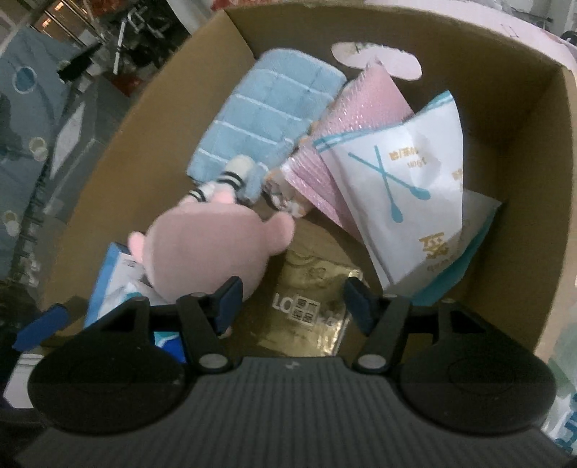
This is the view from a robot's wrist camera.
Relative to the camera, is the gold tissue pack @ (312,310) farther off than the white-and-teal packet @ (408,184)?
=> yes
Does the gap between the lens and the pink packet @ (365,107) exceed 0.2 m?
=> no
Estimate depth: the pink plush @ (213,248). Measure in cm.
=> The z-distance from the camera to the pink plush @ (213,248) is 15.9 cm.
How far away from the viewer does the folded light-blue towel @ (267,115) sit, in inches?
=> From the lens, the folded light-blue towel @ (267,115) is about 8.4 in away.
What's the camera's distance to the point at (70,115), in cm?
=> The point at (70,115) is at a depth of 79.4 cm.
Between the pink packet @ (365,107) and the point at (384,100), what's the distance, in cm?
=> From the pink packet @ (365,107) to the point at (384,100) it is 1.4 cm.
